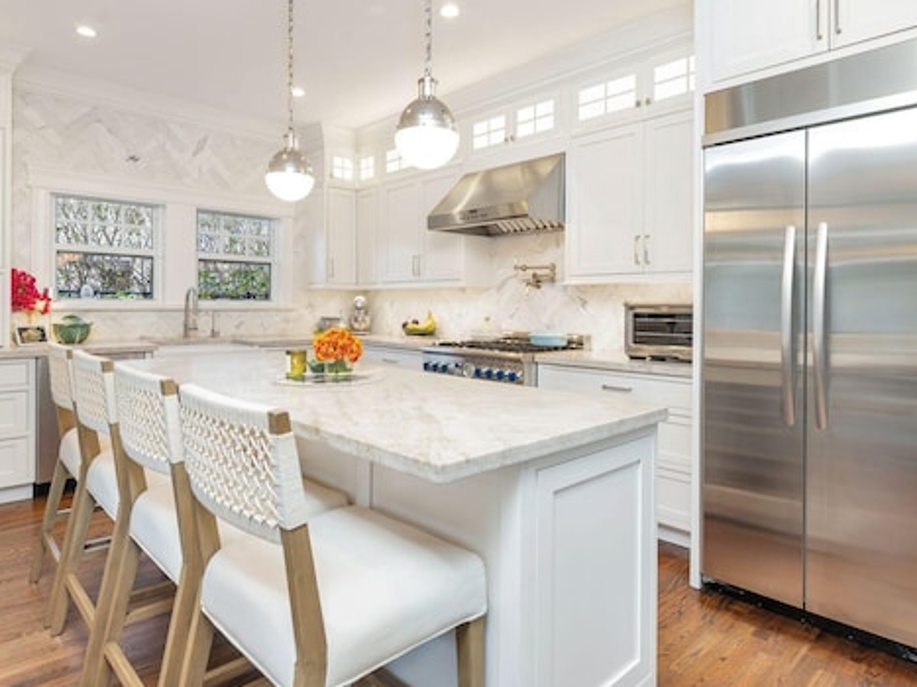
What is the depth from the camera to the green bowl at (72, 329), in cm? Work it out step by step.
Opposite edges: (51, 327), (92, 327)
Actual size across the line of sight ~ 26.3 cm
Apparent size = 92 - 51 = 41 px
Focal length ~ 620 px
Depth = focal length * actual size / apparent size = 620 * 26.3 / 41 = 397.7 cm
